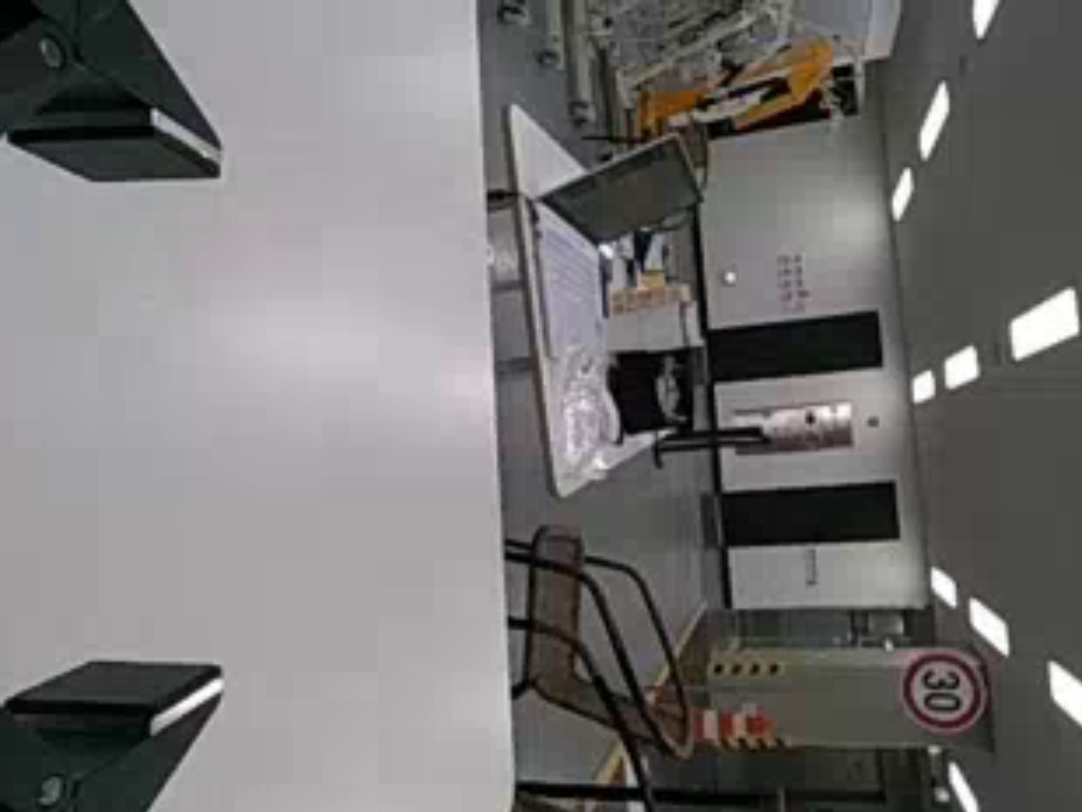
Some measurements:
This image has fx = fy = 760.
the round red-rimmed sign at column 943, row 691 measured width (centimetres): 44
